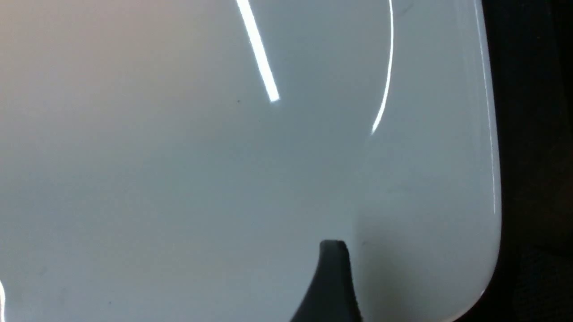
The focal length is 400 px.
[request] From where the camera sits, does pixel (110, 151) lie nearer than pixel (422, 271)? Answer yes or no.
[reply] no
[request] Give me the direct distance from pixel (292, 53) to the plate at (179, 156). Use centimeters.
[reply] 5.4 cm
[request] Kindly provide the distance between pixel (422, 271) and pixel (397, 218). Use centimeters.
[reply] 1.8 cm
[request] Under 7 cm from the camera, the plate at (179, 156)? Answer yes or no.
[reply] no
